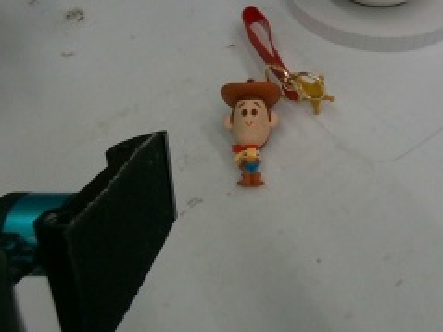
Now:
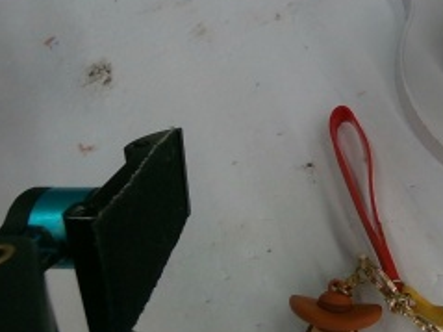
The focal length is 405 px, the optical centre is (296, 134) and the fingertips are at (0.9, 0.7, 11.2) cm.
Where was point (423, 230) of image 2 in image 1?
[309, 68]
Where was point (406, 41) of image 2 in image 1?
out of view
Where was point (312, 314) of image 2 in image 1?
[235, 91]
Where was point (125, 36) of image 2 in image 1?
out of view
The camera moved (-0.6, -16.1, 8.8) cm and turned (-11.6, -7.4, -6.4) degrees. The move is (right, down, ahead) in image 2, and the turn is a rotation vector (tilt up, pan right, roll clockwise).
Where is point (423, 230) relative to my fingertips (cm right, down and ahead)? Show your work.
Same point in image 1: (309, 68)
Lens distortion: small
Without the rotation = (309, 68) rotated by (11.6, 7.4, 6.4) degrees = (377, -17)
Parallax in y = -17 - 230 = -247 px
Pixels from centre = -17 - 134 = -151 px
Depth = (focal length · move down - pixels from centre · move ahead) / parallax = (405 · (-16.1) - (-151) · 8.8) / (-247) = (-6520.5 - (-1328.8)) / (-247) = -5191.7 / (-247) = 21.0 cm
Right of the camera = (x - centre x) · depth / focal length = (423 - 296) · 21.0 / 405 = 6.6 cm
Down from the camera = (y - centre y) · depth / focal length = (230 - 134) · 21.0 / 405 = 5.0 cm
From the fingertips = (right, down, depth) - fingertips = (6.6, 5.0, 21.0) - (0.9, 0.7, 11.2) = (5.7, 4.3, 9.8) cm
Between the fingers? no
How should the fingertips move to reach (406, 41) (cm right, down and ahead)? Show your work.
Same point in image 1: out of view, so can't triangulate
Depth ≈ 24.9 cm
Right of the camera = (x - centre x) · depth / focal length = (406 - 296) · 24.9 / 405 = 6.8 cm
Down from the camera = (y - centre y) · depth / focal length = (41 - 134) · 24.9 / 405 = -5.7 cm
From the fingertips = (right, down, depth) - fingertips = (6.8, -5.7, 24.9) - (0.9, 0.7, 11.2) = (5.9, -6.4, 13.7) cm
Between the fingers? no
